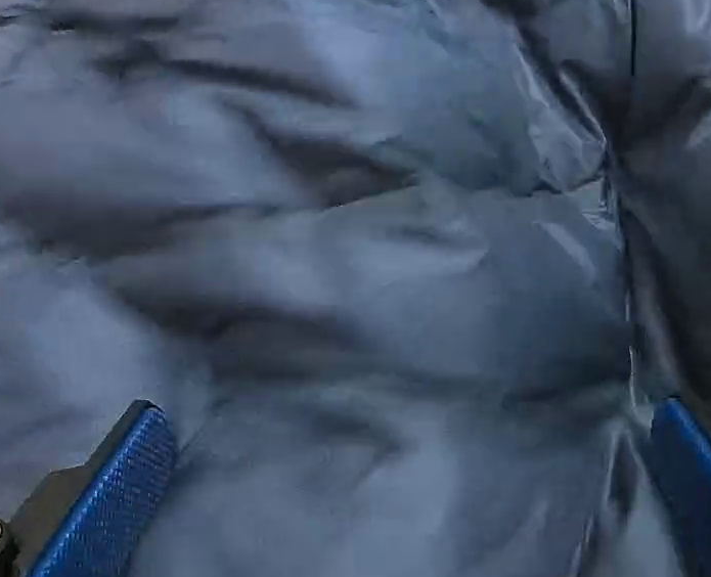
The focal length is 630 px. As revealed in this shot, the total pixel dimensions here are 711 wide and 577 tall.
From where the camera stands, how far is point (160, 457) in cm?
10.8

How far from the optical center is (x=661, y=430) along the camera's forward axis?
0.10m

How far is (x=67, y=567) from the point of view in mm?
73

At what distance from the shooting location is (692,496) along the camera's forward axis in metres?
0.09

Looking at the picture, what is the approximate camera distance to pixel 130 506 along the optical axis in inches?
3.76
